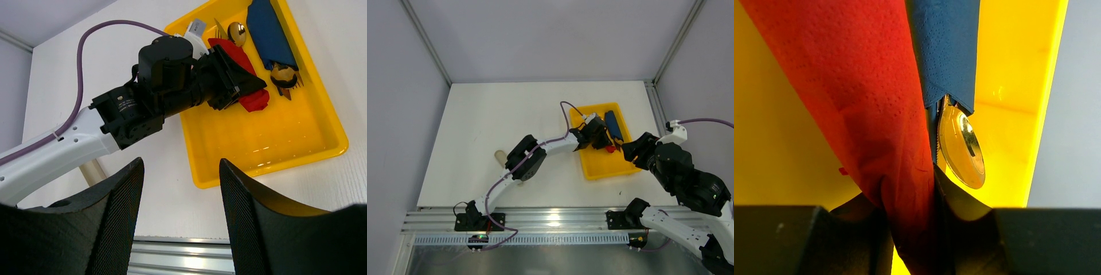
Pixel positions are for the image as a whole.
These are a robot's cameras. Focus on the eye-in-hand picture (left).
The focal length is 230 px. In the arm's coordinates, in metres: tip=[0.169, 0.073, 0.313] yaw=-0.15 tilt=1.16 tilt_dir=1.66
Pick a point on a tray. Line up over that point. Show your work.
Tray: pixel (269, 155)
Spot straight below the gripper: (262, 179)
Error right in the image ≈ 0.016 m
Error up in the image ≈ 0.043 m
Image right, in the arm's axes = (cos(yaw), sin(yaw)) = (cos(-0.15), sin(-0.15)) = (0.989, -0.149)
Image up, in the arm's axes = (-sin(yaw), cos(yaw)) = (0.149, 0.989)
Move = error right × image right + error up × image up = 0.016 × (0.989, -0.149) + 0.043 × (0.149, 0.989) = (0.022, 0.040) m
Goal = tip + move = (0.169, 0.073) + (0.022, 0.040) = (0.191, 0.113) m
Distance to move = √(0.022² + 0.040²) = 0.046 m
Lined up before moving (within 0.02 m)? 0.046 ≥ 0.02, so no
